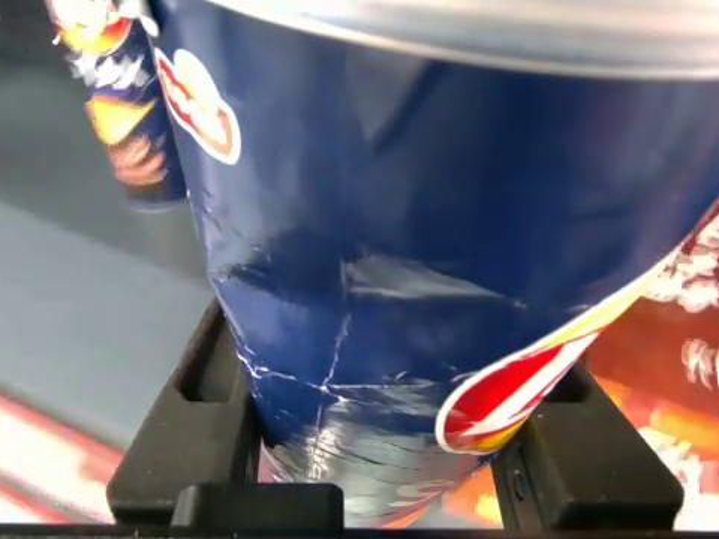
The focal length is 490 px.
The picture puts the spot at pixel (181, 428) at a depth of 74 millimeters.
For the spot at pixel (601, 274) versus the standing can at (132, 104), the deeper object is the standing can at (132, 104).
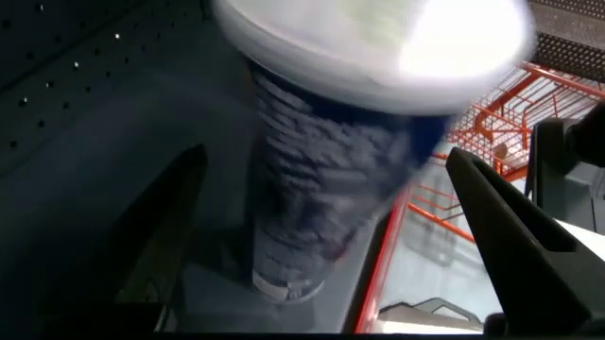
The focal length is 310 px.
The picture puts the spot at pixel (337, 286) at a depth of 215 millimeters.
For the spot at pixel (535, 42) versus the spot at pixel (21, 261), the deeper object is the spot at pixel (535, 42).
